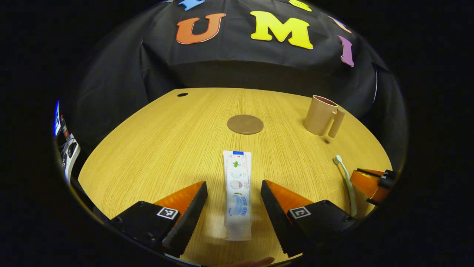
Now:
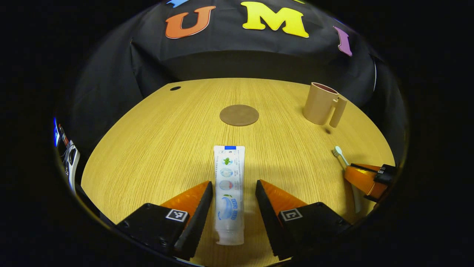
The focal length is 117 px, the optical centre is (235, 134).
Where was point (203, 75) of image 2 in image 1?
[209, 84]
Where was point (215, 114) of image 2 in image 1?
[223, 122]
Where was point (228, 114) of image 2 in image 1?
[235, 123]
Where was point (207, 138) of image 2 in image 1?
[216, 144]
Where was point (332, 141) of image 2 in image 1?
[330, 150]
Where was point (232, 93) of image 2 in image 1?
[238, 103]
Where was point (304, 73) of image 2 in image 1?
[307, 85]
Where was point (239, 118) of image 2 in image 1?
[245, 127]
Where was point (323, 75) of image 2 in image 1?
[325, 87]
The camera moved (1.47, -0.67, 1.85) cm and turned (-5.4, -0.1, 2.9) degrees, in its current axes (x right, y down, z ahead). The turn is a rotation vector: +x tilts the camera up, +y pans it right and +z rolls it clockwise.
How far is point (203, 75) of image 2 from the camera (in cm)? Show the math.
Same point in image 1: (209, 84)
Lens distortion: too large to triangulate
Depth by eye ~ 53.1 cm
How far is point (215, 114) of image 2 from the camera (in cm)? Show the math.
Same point in image 1: (223, 122)
Lens distortion: small
Without the rotation = (223, 122) rotated by (5.4, 0.1, -2.9) degrees = (222, 111)
Parallax in x = 222 - 215 = 7 px, too small to triangulate
Depth by eye ~ 27.7 cm
